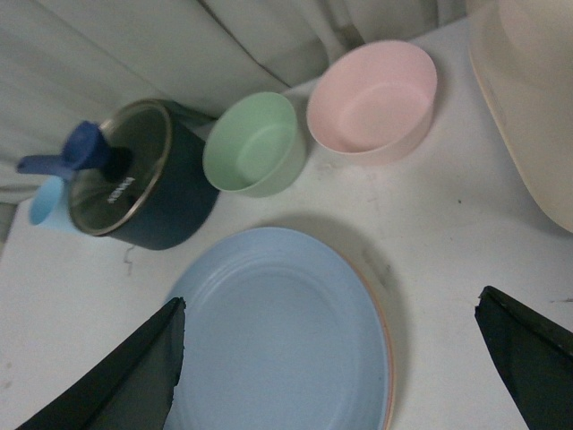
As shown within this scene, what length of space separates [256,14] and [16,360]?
59.0cm

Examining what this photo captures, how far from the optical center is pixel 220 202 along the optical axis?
422mm

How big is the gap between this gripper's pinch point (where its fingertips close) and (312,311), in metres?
0.220

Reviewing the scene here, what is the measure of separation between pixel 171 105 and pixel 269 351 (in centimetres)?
29.5

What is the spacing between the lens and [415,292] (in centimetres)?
27.8

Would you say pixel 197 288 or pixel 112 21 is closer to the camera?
pixel 112 21

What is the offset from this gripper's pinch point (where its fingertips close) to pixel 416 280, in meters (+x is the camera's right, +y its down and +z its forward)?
(0.094, 0.026, 0.180)

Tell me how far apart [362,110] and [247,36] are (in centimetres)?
13.2

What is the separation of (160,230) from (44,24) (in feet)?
0.709

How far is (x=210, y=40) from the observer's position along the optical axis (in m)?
0.337

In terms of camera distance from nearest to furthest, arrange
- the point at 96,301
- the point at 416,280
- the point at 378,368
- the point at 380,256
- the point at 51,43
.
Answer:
the point at 378,368 → the point at 416,280 → the point at 380,256 → the point at 51,43 → the point at 96,301

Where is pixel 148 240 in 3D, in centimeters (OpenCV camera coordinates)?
(-15.9, 2.4, 40.7)

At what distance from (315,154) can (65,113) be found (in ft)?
1.026

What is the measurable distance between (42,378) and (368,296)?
482mm

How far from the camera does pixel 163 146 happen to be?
0.369 meters

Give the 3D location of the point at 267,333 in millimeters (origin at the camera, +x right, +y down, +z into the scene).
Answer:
(-18, 106, 329)

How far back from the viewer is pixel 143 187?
358 mm

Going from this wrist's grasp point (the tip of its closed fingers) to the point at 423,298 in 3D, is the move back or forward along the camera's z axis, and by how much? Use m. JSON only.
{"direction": "forward", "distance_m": 0.173}

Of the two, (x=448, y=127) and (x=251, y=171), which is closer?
(x=448, y=127)

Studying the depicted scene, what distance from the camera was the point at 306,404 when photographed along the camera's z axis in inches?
11.35

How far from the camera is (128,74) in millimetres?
376

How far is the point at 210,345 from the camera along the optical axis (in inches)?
13.90

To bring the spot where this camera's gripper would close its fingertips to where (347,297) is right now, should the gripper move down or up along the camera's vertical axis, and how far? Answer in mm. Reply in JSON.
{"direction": "down", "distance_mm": 40}

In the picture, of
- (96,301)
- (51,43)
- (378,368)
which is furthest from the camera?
(96,301)

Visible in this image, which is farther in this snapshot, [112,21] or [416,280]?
[112,21]

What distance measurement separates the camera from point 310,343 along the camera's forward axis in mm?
304

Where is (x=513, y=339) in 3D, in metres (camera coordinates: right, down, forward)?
(0.054, 0.029, 0.085)
